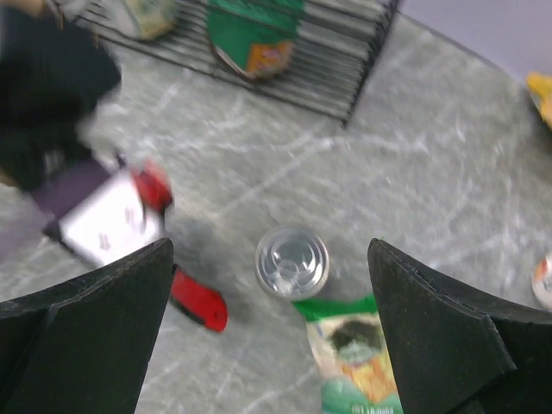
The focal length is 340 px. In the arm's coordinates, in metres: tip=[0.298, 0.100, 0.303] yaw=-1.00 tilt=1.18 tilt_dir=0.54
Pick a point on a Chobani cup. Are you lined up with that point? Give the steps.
Chobani cup: at (291, 259)
Spot straight below the gripper: (267, 281)
Error right in the picture ≈ 0.023 m
Error up in the picture ≈ 0.022 m
Picture right, in the arm's axes = (cos(yaw), sin(yaw)) = (cos(-1.00), sin(-1.00)) = (0.540, -0.841)
Picture up, in the arm's axes = (-sin(yaw), cos(yaw)) = (0.841, 0.540)
Move = error right × picture right + error up × picture up = 0.023 × (0.540, -0.841) + 0.022 × (0.841, 0.540) = (0.031, -0.007) m
New position = tip + move = (0.298, 0.100) + (0.031, -0.007) = (0.329, 0.093) m
Length of the move = √(0.031² + (-0.007)²) = 0.032 m
Lined up (within 0.02 m)? 0.032 ≥ 0.02, so no
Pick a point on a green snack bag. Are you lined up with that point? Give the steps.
Green snack bag: at (252, 34)
Spot straight below the gripper: (267, 281)
Error right in the picture ≈ -0.023 m
Error up in the picture ≈ 0.287 m
Picture right, in the arm's axes = (cos(yaw), sin(yaw)) = (cos(-1.00), sin(-1.00)) = (0.540, -0.841)
Picture up, in the arm's axes = (-sin(yaw), cos(yaw)) = (0.841, 0.540)
Move = error right × picture right + error up × picture up = -0.023 × (0.540, -0.841) + 0.287 × (0.841, 0.540) = (0.229, 0.174) m
New position = tip + move = (0.298, 0.100) + (0.229, 0.174) = (0.527, 0.274) m
Length of the move = √(0.229² + 0.174²) = 0.288 m
Lined up (within 0.02 m)? 0.288 ≥ 0.02, so no
